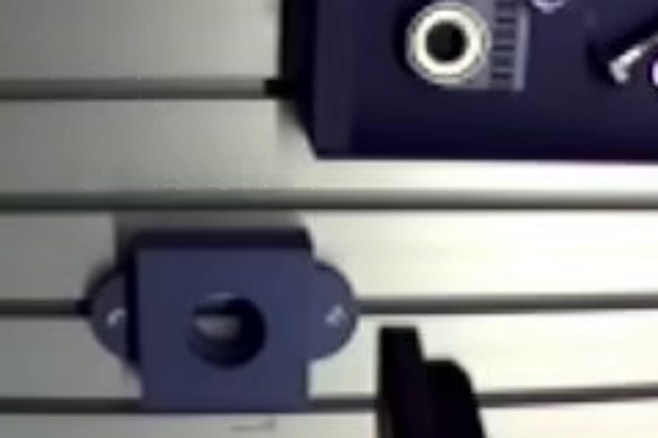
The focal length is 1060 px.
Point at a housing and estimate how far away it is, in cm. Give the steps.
Pixel: (172, 342)
Edge pixels: (86, 319), (359, 319)
Span in pixels = 359 − 86 = 273 px
Physical span ≈ 12.1 cm
Distance from the camera = focal length × physical span ÷ span in pixels = 1060 × 12.1 ÷ 273 = 47.0 cm
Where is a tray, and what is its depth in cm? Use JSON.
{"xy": [356, 100], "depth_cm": 44.2}
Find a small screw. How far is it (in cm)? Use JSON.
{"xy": [637, 42], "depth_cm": 43.7}
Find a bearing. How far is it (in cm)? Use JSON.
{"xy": [444, 42], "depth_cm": 43.5}
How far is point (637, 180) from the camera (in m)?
0.472
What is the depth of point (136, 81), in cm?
44.6
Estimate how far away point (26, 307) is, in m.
0.475
